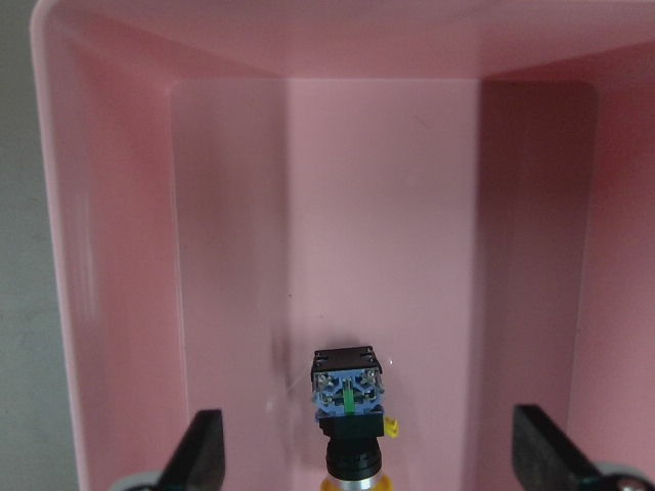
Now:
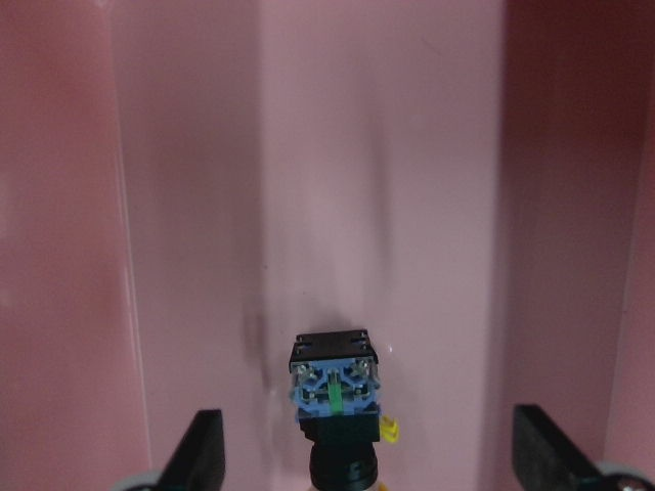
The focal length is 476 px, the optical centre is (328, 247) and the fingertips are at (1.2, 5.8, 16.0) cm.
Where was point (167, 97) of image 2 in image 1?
[213, 161]
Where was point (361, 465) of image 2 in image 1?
[369, 456]
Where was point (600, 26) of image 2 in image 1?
[554, 103]
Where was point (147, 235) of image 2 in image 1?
[195, 270]
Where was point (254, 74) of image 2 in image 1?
[283, 143]
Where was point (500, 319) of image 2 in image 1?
[479, 337]
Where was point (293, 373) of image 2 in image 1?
[314, 382]
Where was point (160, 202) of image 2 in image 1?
[205, 243]
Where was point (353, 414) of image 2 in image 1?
[362, 414]
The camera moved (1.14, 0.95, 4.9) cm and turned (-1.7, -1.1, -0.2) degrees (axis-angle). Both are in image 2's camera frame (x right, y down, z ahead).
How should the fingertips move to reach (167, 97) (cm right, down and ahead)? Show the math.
Match in image 1: (213, 161)
Lens distortion: small
Corrected for the turn = (213, 161) rotated by (1.7, 1.1, 0.2) degrees = (222, 146)
Disparity in x = 222 − 167 = 55 px
Pixels from centre = 222 − 328 = -106 px
Depth = (focal length × move right − pixels from centre × move ahead) / disparity = (476 × 1.14 − (-106) × 4.9) / 55 = (542.64 − (-519.4)) / 55 = 1062.04 / 55 = 19.3 cm
Right of the camera = (x − centre x) × depth / focal length = (167 − 328) × 19.3 / 476 = -6.5 cm
Down from the camera = (y − centre y) × depth / focal length = (97 − 247) × 19.3 / 476 = -6.1 cm
From the fingertips = (right, down, depth) − fingertips = (-6.5, -6.1, 19.3) − (1.2, 5.8, 16.0) = (-7.7, -11.9, 3.3) cm
Is that point where the fingertips would close? no
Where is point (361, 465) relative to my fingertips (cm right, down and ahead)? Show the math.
Match in image 1: (369, 456)
Lens distortion: small
Corrected for the turn = (369, 456) rotated by (1.7, 1.1, 0.2) degrees = (377, 440)
Disparity in y = 440 − 465 = -25 px
Pixels from centre = 440 − 247 = 193 px
Depth = (focal length × move down − pixels from centre × move ahead) / disparity = (476 × 0.95 − 193 × 4.9) / (-25) = (452.2 − 945.7) / (-25) = -493.5 / (-25) = 19.7 cm
Right of the camera = (x − centre x) × depth / focal length = (361 − 328) × 19.7 / 476 = 1.4 cm
Down from the camera = (y − centre y) × depth / focal length = (465 − 247) × 19.7 / 476 = 9.0 cm
From the fingertips = (right, down, depth) − fingertips = (1.4, 9.0, 19.7) − (1.2, 5.8, 16.0) = (0.2, 3.2, 3.7) cm
Is that point where the fingertips would close? no
